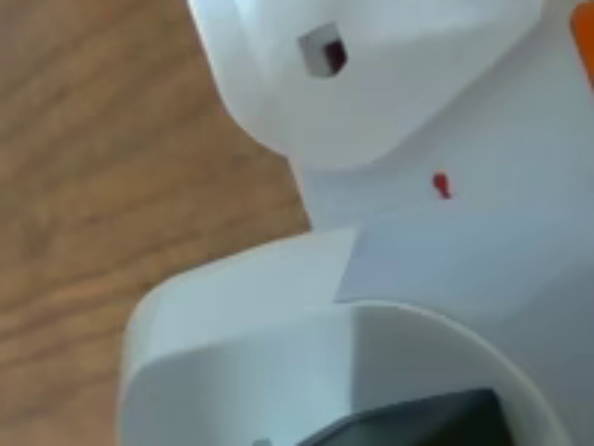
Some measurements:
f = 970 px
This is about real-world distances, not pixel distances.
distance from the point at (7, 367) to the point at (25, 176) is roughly 4 cm
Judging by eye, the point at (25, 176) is 19 cm from the camera.
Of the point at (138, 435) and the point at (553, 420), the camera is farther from the point at (138, 435).
